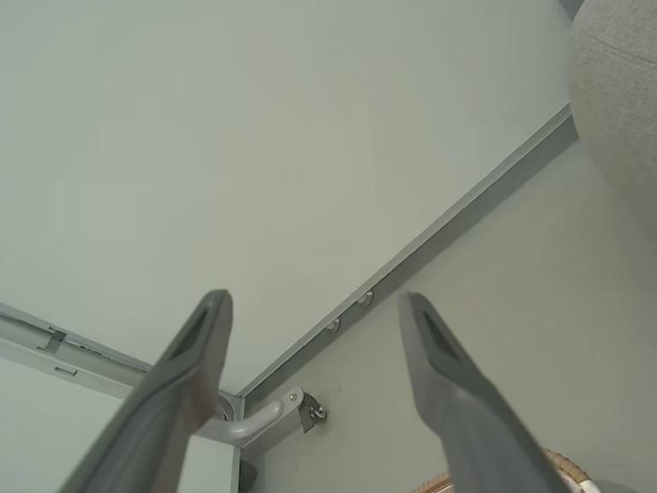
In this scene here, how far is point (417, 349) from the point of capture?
9.1 centimetres

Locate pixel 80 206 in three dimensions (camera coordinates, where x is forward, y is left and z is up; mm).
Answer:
(635, 389, 63)

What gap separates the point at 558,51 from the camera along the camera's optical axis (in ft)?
1.951

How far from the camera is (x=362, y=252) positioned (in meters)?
0.755

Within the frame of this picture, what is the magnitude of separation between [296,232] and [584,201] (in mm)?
431

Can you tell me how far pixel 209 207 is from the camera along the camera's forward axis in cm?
66.8

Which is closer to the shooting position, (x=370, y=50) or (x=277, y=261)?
(x=370, y=50)

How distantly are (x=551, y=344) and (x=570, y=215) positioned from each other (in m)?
0.198

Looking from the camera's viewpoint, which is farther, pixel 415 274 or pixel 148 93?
pixel 415 274

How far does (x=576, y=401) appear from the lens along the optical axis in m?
0.491

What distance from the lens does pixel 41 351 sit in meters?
0.707

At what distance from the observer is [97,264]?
2.306 ft

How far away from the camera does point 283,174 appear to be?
2.139 feet

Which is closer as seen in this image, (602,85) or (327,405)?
(602,85)

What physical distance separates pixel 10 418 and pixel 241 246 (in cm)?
44.7

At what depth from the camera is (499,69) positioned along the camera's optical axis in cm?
59.9

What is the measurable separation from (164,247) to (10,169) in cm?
24.7

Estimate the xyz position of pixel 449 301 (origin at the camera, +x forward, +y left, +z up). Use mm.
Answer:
(721, -205, -94)

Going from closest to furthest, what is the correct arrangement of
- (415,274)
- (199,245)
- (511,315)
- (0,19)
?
(0,19)
(511,315)
(199,245)
(415,274)

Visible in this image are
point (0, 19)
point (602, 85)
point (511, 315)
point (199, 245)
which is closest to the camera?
point (602, 85)

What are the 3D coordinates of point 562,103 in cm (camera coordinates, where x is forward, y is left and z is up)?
(63.9, -34.1, 20.8)

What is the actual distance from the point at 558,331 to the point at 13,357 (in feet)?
2.730

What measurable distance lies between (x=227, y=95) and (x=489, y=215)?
0.481 m
